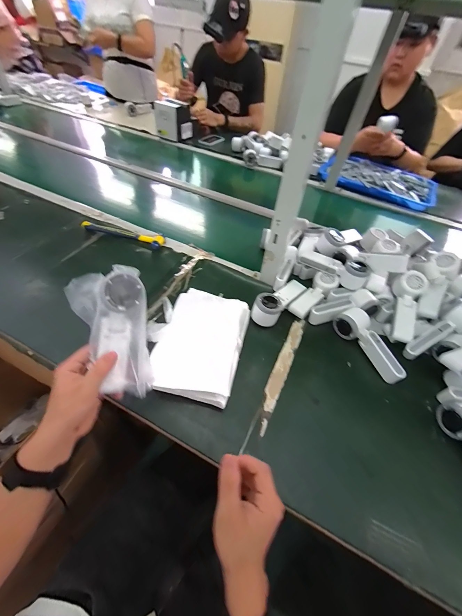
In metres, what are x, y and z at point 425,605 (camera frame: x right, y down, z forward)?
(0.584, 0.890, 0.763)

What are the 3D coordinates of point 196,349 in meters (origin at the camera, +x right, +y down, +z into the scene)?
(-0.067, 0.080, 0.487)

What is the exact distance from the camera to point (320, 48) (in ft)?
1.14

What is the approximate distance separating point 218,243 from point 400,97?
1407 mm

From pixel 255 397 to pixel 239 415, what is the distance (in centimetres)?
4.4

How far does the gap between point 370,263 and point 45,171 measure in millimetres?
1515

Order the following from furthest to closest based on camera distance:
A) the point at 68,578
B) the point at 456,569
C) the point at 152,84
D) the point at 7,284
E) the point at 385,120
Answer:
the point at 152,84
the point at 385,120
the point at 7,284
the point at 68,578
the point at 456,569

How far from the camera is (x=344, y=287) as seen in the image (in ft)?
2.02

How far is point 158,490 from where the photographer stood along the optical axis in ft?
1.79

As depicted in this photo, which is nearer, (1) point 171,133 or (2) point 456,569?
(2) point 456,569

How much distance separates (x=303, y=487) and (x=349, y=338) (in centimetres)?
31.1

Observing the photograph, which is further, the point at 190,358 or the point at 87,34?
the point at 87,34

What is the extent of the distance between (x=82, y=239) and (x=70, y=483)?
24.56 inches

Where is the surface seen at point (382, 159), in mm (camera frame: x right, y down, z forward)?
(721, -706, 1211)

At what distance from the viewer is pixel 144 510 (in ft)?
1.70

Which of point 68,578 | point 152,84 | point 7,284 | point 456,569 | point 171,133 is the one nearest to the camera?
point 456,569

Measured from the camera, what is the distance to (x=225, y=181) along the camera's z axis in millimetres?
1321

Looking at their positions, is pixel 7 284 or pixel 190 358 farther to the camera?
pixel 7 284

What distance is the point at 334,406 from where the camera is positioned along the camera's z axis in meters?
0.55

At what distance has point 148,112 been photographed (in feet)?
4.90

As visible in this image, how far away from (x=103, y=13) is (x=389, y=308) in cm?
196.7

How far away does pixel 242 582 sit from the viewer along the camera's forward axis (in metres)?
0.27

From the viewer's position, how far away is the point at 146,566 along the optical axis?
1.464ft
